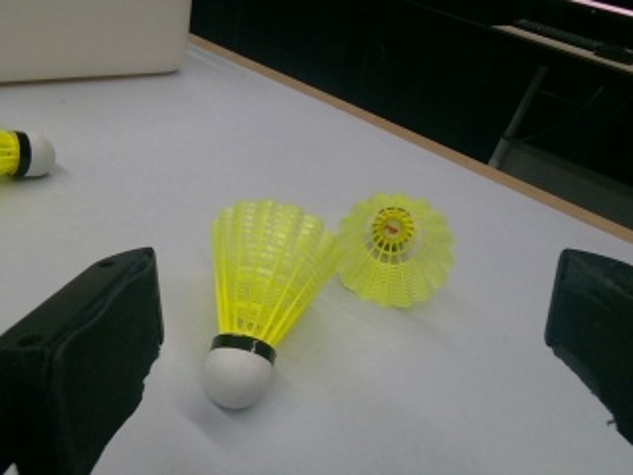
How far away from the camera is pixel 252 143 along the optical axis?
0.38m

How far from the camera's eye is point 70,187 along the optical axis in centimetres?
26.6

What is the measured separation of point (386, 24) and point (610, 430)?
1524 mm

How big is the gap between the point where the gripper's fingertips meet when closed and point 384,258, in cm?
16.6

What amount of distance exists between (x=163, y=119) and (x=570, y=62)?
3.302 feet

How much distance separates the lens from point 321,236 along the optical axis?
0.20 metres

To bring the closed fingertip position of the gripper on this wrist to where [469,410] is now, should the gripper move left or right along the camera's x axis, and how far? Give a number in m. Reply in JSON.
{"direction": "right", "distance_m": 0.063}

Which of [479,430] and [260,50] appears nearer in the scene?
[479,430]

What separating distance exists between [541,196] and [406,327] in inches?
13.32

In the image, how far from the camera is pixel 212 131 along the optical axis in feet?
1.25

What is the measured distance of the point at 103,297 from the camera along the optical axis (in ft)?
0.23

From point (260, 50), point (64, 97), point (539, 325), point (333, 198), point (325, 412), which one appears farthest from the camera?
point (260, 50)

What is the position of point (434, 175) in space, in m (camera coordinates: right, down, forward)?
(0.114, -0.060, 0.416)

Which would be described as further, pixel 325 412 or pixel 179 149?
pixel 179 149

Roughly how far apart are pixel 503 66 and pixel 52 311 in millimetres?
1682

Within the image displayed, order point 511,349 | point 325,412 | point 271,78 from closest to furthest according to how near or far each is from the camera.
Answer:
point 325,412 → point 511,349 → point 271,78

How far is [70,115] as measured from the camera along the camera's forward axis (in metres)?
0.34

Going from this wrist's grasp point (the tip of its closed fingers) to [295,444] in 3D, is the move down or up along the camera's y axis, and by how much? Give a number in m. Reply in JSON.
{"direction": "down", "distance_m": 0.074}

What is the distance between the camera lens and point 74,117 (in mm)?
337

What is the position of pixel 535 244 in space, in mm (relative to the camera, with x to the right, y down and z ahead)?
(177, 6, 346)

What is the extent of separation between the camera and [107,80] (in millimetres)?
414

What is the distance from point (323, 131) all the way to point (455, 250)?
199 mm

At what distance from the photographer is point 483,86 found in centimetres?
154.2

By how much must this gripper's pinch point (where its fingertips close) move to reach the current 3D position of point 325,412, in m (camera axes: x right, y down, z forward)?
(-0.005, 0.067, 0.069)

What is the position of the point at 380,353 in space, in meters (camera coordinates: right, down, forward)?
(0.032, 0.058, 0.215)

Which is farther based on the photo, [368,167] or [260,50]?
[260,50]

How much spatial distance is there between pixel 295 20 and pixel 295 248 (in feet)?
5.00
